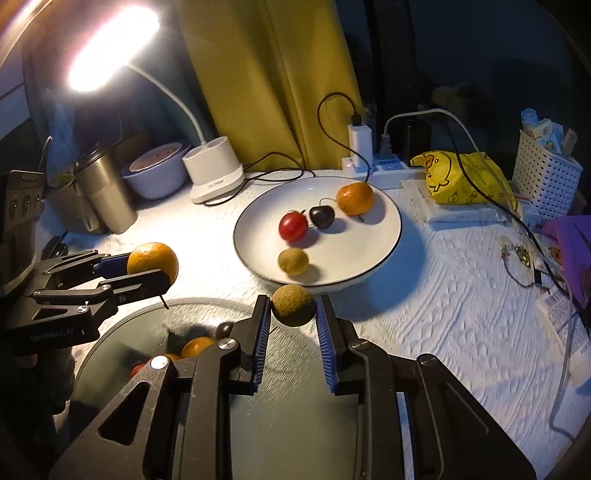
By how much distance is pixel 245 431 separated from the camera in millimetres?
115

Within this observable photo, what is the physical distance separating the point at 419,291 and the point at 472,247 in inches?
3.81

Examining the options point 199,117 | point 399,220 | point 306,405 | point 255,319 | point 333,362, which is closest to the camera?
point 333,362

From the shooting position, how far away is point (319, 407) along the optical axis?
12.4 cm

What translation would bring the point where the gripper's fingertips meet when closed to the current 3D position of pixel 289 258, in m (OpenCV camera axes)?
(-0.004, -0.022, 0.071)

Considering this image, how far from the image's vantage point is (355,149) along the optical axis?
296 mm

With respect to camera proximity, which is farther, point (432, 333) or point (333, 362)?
point (432, 333)

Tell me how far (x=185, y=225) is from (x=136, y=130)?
323 millimetres

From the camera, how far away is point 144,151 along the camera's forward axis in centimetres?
42.3

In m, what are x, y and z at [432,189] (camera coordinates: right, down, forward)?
(0.170, -0.063, 0.234)

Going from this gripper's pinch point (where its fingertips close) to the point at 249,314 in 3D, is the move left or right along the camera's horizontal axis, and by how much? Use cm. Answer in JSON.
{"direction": "left", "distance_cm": 4.0}

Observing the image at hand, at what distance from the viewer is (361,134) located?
27.9 centimetres

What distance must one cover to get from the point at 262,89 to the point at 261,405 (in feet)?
1.231

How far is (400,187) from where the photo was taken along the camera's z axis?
29.9cm

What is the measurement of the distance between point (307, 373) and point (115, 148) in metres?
0.523

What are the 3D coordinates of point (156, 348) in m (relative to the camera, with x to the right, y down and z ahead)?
(-0.130, 0.102, 0.172)

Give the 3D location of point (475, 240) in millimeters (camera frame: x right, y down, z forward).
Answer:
(213, -2, 203)

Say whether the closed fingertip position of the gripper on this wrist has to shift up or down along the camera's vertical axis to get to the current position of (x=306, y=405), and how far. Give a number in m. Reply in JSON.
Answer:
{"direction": "down", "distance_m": 0.076}

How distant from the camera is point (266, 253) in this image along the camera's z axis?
0.791 feet

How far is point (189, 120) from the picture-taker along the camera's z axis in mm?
329

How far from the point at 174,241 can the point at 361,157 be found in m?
0.290

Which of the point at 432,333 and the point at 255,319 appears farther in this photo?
the point at 432,333

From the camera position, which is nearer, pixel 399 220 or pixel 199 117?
pixel 399 220

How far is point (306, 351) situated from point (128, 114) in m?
0.581

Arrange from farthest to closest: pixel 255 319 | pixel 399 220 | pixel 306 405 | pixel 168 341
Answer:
pixel 399 220 → pixel 168 341 → pixel 306 405 → pixel 255 319

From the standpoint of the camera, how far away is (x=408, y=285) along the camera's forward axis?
18.6cm

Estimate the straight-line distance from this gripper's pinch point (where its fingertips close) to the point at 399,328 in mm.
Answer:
96
